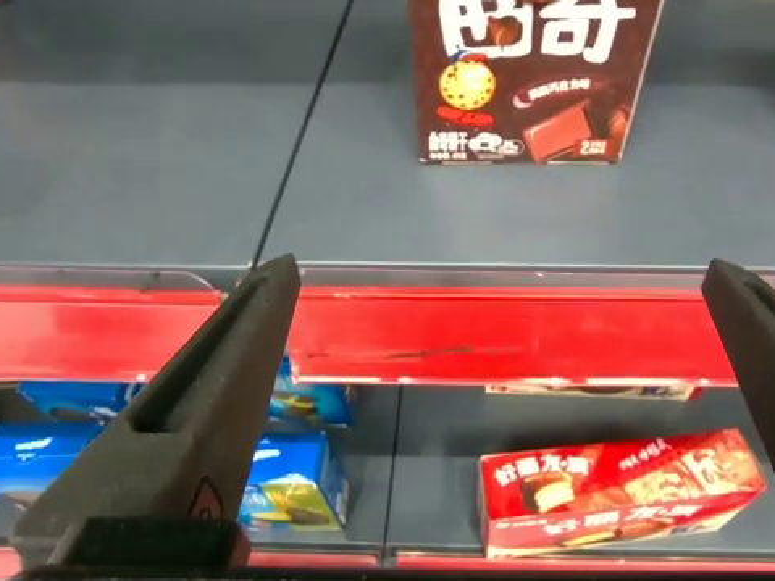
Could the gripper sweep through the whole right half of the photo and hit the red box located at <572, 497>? yes
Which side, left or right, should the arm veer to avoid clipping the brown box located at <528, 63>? left
